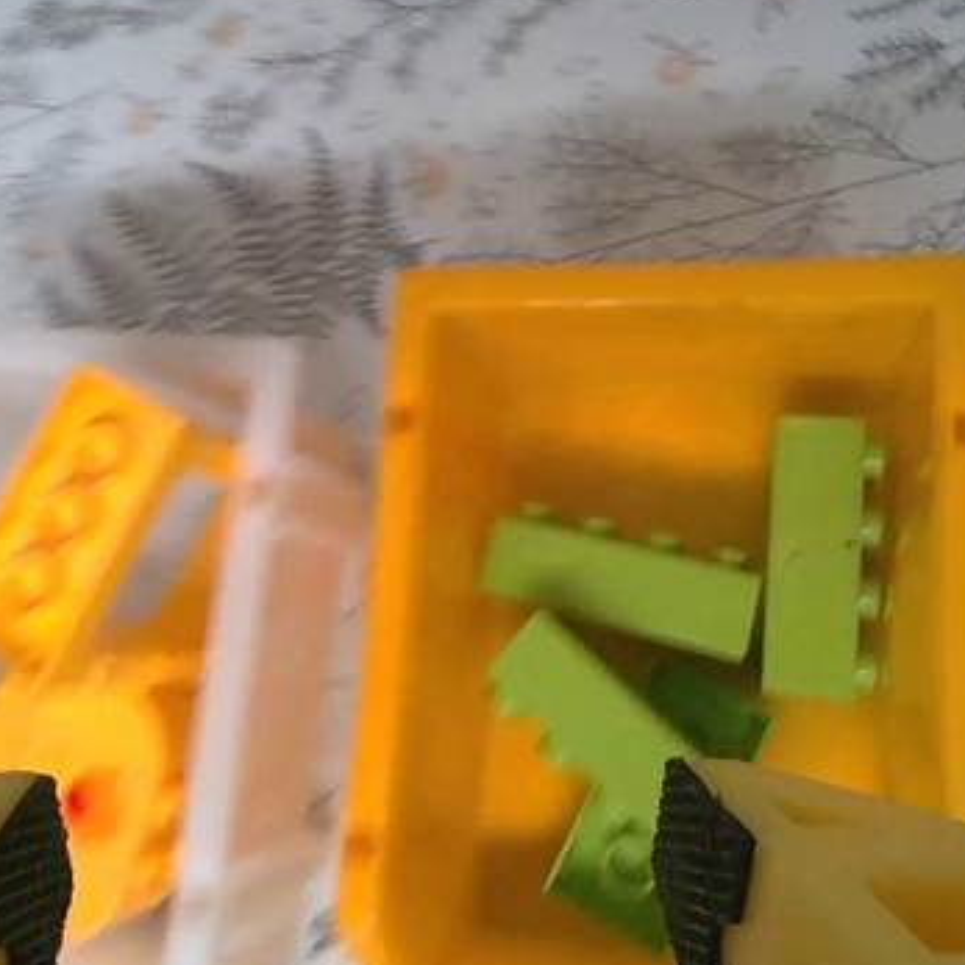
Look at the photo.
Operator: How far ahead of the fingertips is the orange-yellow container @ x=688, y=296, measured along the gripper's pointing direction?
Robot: Close to 14.1 centimetres.
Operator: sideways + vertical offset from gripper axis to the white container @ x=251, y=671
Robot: Go 2.1 centimetres left and 8.0 centimetres down.
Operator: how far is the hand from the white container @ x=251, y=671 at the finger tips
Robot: It's 14.5 centimetres.
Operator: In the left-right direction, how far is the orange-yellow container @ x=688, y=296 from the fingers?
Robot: Just about 7.0 centimetres right.
